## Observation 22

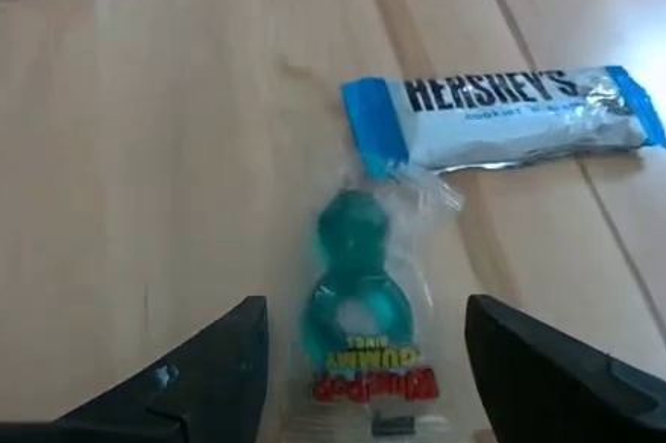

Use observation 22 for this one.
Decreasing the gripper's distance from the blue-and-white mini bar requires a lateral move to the right.
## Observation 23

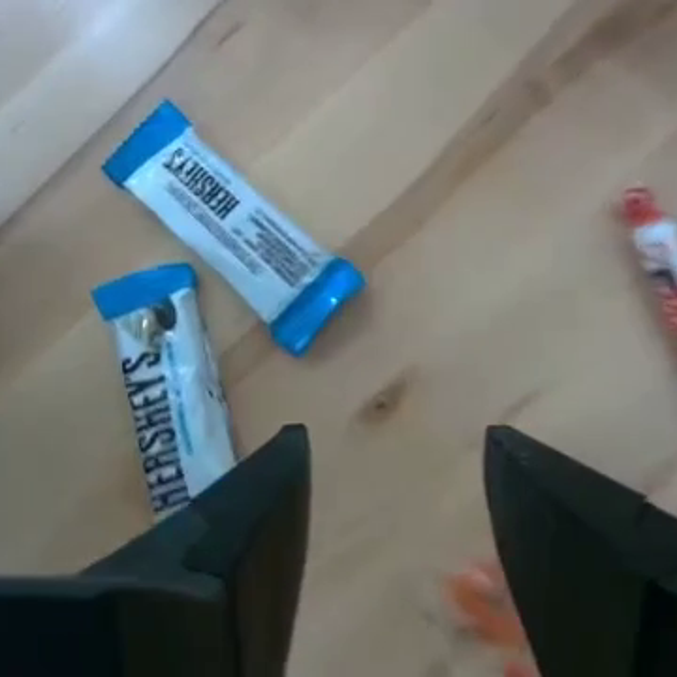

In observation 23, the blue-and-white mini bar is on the left.
